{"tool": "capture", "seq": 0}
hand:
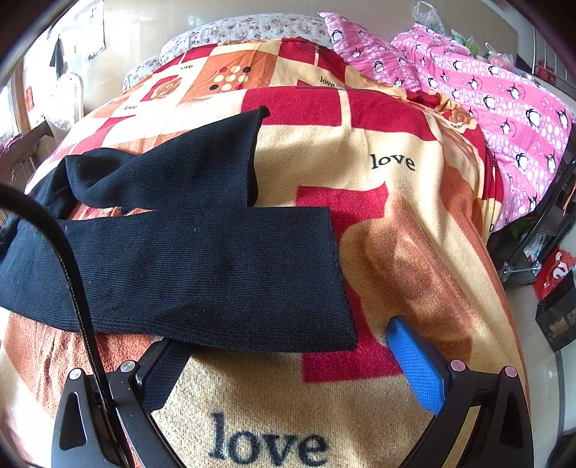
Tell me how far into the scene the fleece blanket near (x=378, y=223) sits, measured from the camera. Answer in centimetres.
16.1 cm

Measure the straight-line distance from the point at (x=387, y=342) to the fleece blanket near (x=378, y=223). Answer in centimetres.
9.4 cm

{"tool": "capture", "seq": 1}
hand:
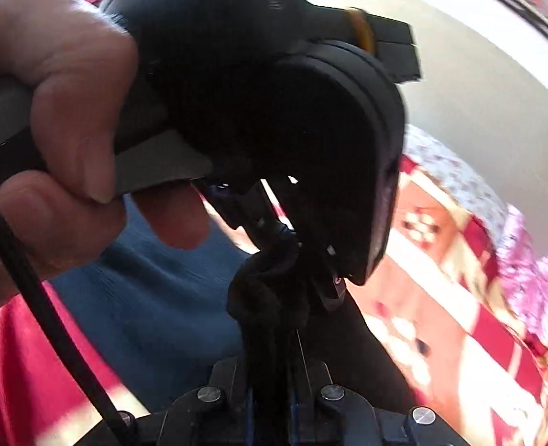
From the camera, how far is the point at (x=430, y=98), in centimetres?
126.0 cm

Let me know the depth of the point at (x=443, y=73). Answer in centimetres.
120.6 cm

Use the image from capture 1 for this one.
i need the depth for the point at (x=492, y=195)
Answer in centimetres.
97.8 cm

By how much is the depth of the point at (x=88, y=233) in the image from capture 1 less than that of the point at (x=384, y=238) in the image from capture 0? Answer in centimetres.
9.4 cm

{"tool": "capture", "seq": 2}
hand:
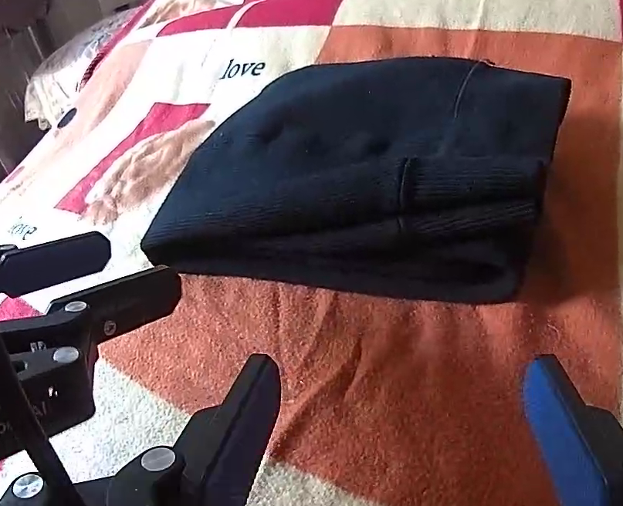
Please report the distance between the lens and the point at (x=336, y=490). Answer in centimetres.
15.4 cm

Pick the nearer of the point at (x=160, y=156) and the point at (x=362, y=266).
the point at (x=362, y=266)

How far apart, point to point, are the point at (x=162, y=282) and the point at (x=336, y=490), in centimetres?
9.3 cm

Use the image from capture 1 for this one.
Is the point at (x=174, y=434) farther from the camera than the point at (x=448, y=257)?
no

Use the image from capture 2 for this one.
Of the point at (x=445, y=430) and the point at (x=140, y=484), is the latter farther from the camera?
no

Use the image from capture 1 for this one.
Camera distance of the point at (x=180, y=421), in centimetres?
5.8 cm

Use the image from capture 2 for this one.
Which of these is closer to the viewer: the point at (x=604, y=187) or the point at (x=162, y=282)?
the point at (x=162, y=282)

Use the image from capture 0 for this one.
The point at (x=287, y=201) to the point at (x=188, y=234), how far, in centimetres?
8.5 cm

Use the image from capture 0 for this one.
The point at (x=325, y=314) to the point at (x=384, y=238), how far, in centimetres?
8.4 cm

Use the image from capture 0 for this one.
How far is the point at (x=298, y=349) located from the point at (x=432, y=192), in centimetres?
18.1 cm

